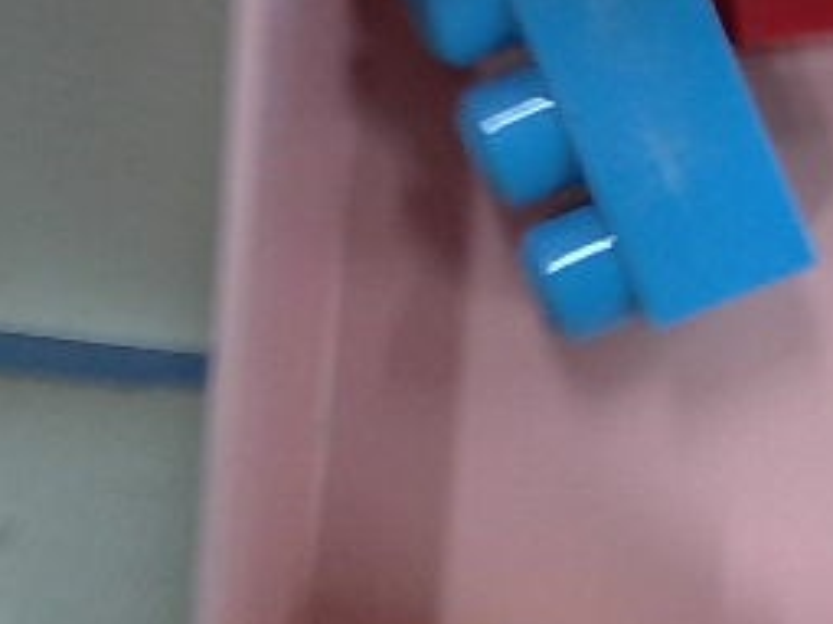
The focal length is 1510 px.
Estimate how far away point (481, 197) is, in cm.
37.1
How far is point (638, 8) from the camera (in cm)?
32.0
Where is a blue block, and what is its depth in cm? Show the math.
Pixel: (625, 106)
Opposite edges: (473, 152), (727, 48)
Size in pixels = sqrt((727 - 473)^2 + (152 - 48)^2) = 274 px
Physical size: about 5.9 cm
Distance = focal length * physical size / size in pixels = 1510 * 5.9 / 274 = 32.5 cm
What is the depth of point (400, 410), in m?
0.378
